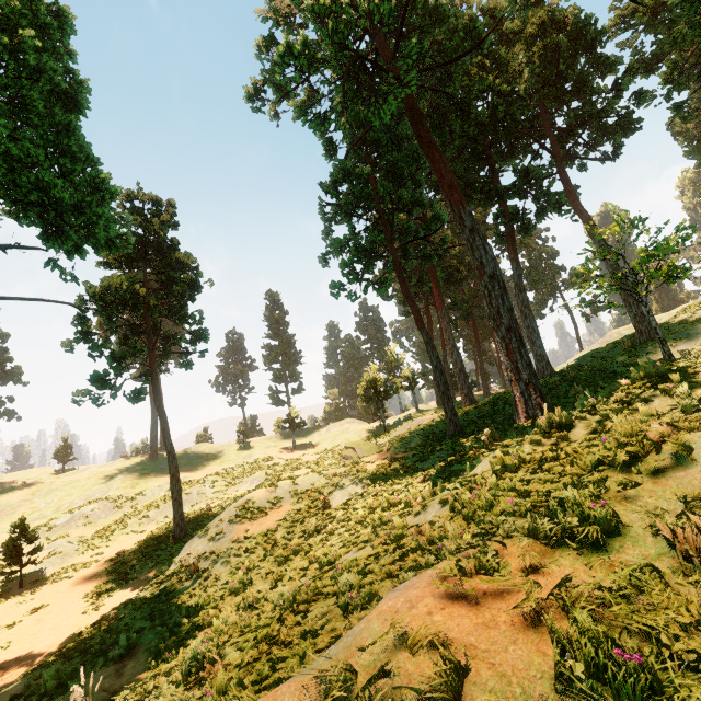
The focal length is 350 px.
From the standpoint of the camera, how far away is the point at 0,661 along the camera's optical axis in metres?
12.4

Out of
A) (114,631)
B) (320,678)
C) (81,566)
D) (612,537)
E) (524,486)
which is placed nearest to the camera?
(320,678)

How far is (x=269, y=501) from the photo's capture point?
58.0ft

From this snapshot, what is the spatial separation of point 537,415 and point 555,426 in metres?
7.13

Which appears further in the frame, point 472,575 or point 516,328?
point 516,328

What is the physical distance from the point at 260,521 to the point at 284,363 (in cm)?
4474

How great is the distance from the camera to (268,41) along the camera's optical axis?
69.9 ft

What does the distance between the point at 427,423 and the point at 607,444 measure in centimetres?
2591

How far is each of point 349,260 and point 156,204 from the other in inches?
706

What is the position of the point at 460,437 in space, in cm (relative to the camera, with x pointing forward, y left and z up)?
(1575, -495, -391)

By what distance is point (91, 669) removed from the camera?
29.8 ft

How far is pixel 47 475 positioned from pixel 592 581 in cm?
7324

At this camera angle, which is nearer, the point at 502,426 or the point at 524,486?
the point at 524,486

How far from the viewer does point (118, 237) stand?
615 inches

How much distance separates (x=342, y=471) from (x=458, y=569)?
1767cm

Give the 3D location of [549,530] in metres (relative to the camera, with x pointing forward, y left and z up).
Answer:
(2.86, -1.62, -1.47)

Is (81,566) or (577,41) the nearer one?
(81,566)

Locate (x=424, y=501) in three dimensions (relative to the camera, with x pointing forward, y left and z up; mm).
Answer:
(9203, -1941, -3954)

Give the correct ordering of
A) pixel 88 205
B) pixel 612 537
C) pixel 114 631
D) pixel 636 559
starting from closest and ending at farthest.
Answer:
1. pixel 636 559
2. pixel 612 537
3. pixel 114 631
4. pixel 88 205

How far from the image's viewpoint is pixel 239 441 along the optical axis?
4634 centimetres

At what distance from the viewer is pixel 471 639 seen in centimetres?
204

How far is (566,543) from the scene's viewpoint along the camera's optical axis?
104 inches

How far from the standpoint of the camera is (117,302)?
73.6 ft
